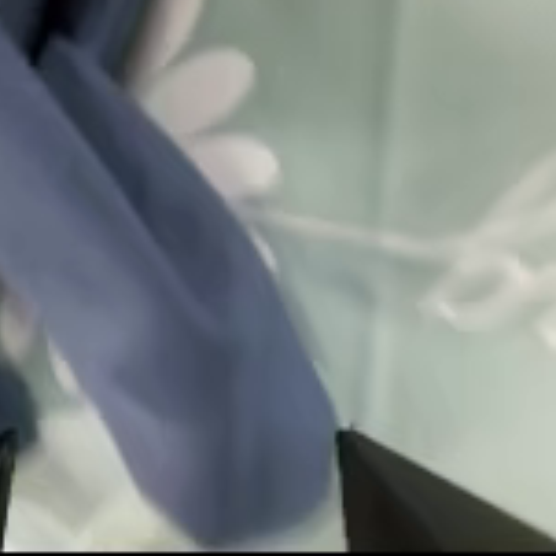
[request] How far does the surface at <263, 174> lie from the point of view of this shot? Report lengths in m.
[reply] 0.187
[request] In the actual world, the surface at <491, 278> is how far from the surface at <274, 259>? Report lengths in m.
[reply] 0.048
[request] depth of the surface at <484, 31>
Report lengths in m.
[reply] 0.157
